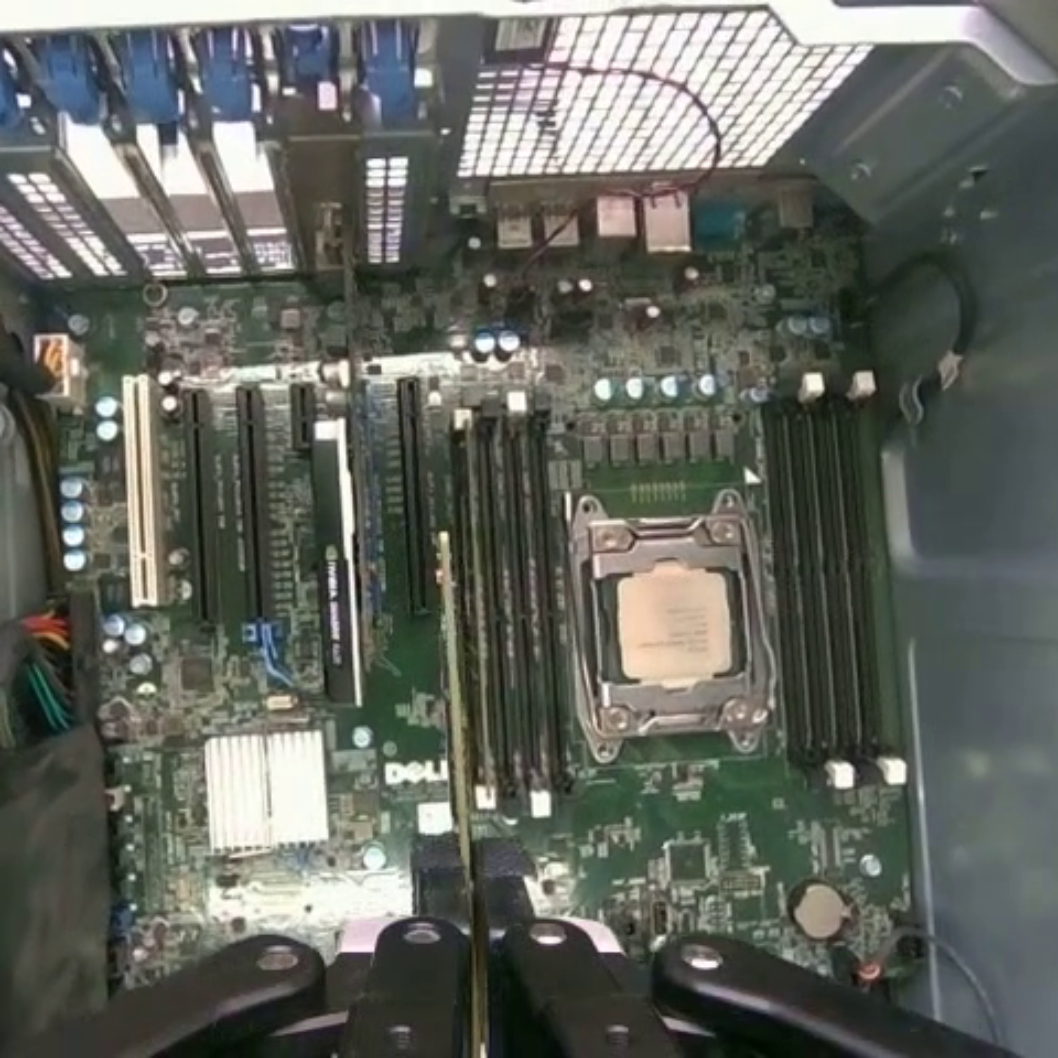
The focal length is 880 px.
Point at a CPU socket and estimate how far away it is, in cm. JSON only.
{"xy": [675, 624], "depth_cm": 33.3}
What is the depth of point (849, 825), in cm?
34.0
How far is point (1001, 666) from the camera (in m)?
0.288
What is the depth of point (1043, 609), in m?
0.268
